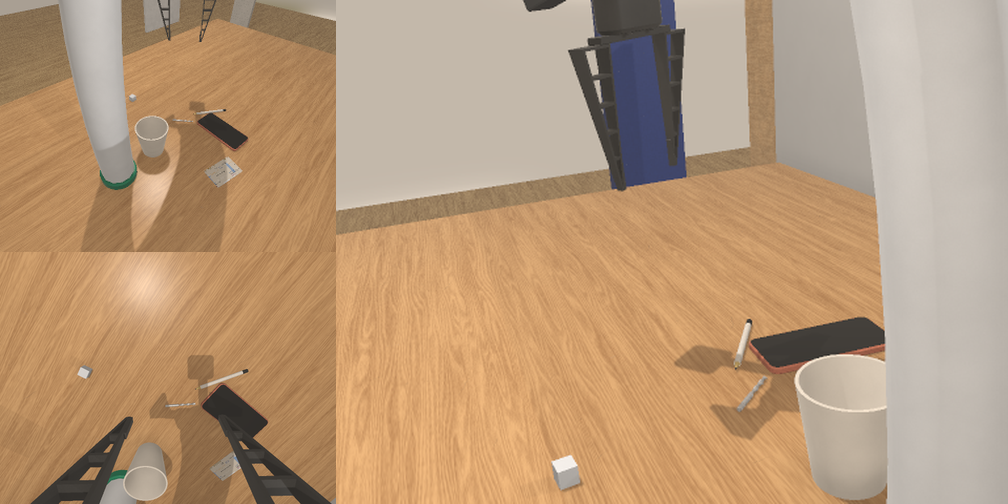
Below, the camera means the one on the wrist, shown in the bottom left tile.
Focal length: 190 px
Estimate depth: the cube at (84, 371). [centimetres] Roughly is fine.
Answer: 37
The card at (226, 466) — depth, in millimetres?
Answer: 458
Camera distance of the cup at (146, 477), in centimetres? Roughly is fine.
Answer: 42
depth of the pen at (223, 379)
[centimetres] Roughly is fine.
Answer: 38
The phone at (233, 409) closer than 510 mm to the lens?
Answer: Yes.
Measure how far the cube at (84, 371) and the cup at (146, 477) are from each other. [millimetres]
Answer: 260
